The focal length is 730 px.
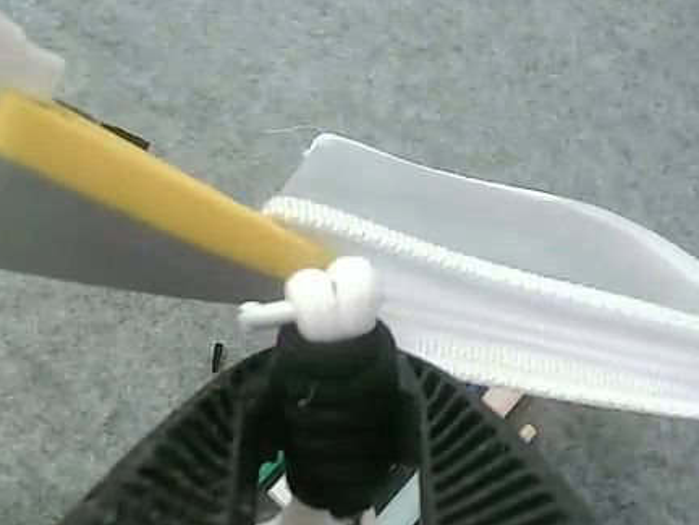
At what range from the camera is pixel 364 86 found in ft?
1.240

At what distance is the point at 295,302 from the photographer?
11.8cm

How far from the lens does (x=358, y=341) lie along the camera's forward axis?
12.0cm

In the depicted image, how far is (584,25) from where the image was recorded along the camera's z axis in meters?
0.408

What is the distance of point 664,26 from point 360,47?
17.4cm

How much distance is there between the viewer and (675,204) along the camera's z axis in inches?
13.80

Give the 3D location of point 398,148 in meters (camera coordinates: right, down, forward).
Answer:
(0.024, -0.056, 0.359)

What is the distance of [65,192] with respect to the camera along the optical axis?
0.113m

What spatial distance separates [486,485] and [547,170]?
28.1 centimetres

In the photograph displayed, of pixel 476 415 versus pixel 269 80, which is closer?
pixel 476 415

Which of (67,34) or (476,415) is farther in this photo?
(67,34)

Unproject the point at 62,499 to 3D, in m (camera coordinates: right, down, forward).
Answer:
(-0.105, 0.087, 0.275)

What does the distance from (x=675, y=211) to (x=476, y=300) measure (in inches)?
9.11

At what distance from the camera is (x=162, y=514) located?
93 millimetres

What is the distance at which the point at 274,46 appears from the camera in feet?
1.274

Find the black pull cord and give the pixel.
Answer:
(338, 420)

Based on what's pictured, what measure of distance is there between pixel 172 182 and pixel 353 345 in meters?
0.039

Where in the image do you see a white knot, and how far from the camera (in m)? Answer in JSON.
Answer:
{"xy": [330, 295], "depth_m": 0.118}

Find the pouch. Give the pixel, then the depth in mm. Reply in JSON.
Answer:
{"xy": [552, 298], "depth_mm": 159}

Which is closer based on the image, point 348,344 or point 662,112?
point 348,344
